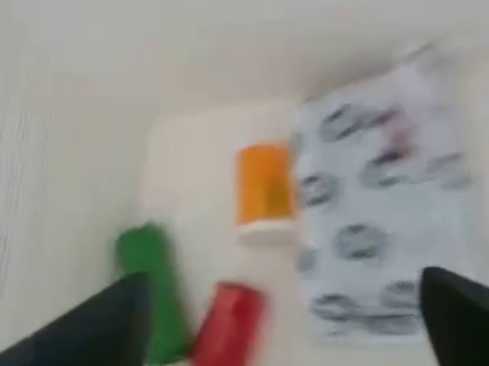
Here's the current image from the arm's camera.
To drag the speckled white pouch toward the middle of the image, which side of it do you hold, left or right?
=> Left.
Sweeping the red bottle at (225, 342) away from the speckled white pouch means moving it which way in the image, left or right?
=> Left.
